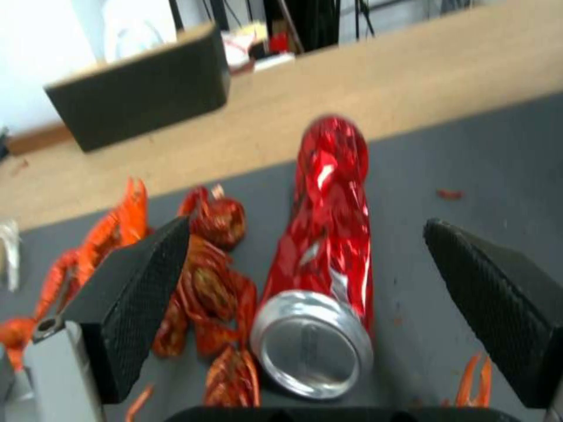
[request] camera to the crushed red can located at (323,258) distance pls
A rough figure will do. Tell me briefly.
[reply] 14cm.
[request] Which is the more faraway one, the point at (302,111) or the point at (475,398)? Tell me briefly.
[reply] That would be the point at (302,111).
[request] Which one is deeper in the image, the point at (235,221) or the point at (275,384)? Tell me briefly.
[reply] I think the point at (235,221).
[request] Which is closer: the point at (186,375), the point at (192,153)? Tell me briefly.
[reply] That would be the point at (186,375).
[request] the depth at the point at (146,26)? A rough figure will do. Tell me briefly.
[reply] Maybe 39cm.
